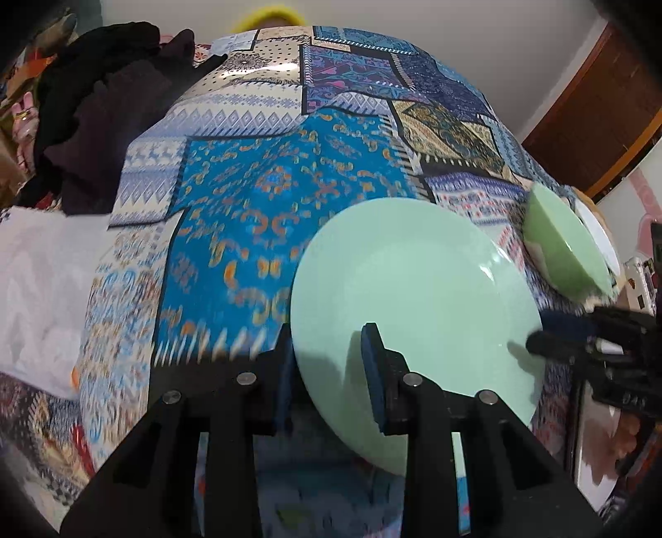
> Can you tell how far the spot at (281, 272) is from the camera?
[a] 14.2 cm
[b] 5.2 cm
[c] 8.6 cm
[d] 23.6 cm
[a] 14.2 cm
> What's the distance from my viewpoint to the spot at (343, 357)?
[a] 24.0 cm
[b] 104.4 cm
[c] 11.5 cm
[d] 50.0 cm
[c] 11.5 cm
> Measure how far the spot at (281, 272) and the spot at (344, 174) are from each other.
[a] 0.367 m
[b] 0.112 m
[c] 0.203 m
[b] 0.112 m
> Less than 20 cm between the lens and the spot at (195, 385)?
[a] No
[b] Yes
[b] Yes
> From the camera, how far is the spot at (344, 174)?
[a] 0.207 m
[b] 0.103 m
[a] 0.207 m
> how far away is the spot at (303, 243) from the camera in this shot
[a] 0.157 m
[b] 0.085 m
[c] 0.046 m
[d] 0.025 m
[a] 0.157 m
